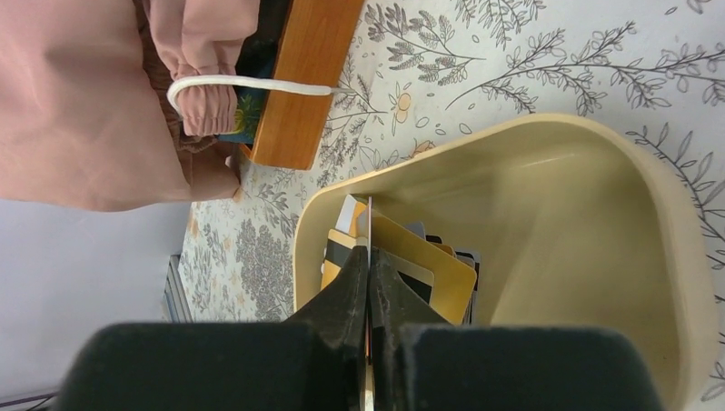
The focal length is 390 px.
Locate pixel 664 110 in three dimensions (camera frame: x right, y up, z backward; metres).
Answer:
(0.102, 0.032, -0.128)

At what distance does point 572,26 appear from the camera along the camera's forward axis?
0.15 m

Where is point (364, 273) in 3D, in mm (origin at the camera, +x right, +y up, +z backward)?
(1, -19, -113)

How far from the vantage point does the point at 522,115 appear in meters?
0.17

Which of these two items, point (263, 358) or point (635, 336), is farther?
point (635, 336)

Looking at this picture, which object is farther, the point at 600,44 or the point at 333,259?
the point at 333,259

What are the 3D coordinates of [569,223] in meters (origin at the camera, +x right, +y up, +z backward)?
(0.079, -0.007, -0.147)

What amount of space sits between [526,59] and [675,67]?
0.06 metres

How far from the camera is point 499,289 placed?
16.8 cm

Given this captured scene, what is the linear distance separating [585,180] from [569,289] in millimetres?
41

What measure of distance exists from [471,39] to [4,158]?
0.917ft

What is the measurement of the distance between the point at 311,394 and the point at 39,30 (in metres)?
0.24

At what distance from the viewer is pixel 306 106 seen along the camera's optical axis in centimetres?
28.3

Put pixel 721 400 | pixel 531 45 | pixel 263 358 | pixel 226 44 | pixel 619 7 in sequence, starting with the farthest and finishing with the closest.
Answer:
pixel 226 44 → pixel 531 45 → pixel 619 7 → pixel 721 400 → pixel 263 358

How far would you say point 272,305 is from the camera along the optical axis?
1.165ft

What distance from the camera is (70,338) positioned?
65.9cm

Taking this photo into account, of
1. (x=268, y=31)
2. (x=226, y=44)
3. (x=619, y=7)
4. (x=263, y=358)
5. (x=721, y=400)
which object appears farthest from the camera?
(x=268, y=31)

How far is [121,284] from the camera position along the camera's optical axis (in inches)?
25.90

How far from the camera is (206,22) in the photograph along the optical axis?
210mm

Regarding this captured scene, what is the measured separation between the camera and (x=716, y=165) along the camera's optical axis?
0.12m

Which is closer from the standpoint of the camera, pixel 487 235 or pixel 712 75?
pixel 712 75

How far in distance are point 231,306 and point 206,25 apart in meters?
0.32

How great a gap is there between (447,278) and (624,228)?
6.5 centimetres
